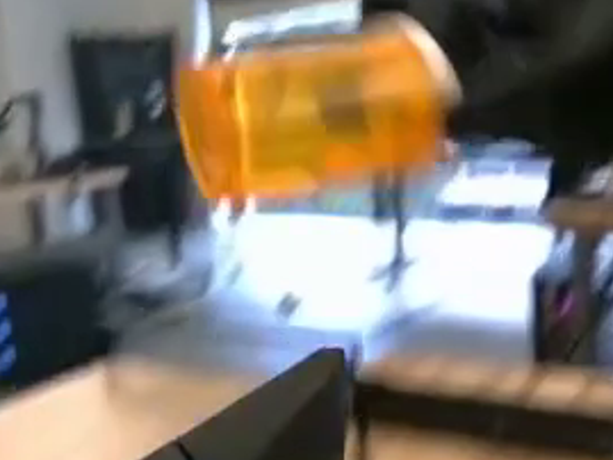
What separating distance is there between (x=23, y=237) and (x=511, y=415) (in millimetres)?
3680

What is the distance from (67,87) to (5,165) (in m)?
0.638

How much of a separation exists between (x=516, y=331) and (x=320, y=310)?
1.077 meters

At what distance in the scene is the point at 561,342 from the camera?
8.173ft

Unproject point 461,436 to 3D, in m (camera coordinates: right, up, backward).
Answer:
(0.145, -0.193, -0.672)

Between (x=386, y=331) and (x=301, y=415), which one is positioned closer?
(x=301, y=415)

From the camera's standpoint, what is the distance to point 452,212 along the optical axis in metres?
4.628

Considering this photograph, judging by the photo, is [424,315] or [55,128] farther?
[55,128]

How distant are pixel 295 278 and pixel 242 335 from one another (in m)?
0.895

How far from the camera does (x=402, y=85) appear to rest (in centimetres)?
19.3

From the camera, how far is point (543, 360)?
255.0 cm

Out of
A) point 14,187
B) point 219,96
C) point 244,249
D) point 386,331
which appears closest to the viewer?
point 219,96

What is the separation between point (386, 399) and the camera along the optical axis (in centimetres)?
74.8

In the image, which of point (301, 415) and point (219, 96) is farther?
point (219, 96)

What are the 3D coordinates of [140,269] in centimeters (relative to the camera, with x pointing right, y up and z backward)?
(-88.5, -22.2, -428.0)

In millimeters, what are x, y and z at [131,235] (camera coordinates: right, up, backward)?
(-982, -36, -4513)

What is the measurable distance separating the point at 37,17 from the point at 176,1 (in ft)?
2.856

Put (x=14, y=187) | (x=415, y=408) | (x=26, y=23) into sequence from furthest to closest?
1. (x=26, y=23)
2. (x=14, y=187)
3. (x=415, y=408)

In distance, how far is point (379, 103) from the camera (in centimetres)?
18.9

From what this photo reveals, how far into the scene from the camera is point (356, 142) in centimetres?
18.8

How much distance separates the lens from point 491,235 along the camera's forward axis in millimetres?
4483

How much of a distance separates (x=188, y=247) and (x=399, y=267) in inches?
51.21

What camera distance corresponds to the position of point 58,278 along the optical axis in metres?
3.347
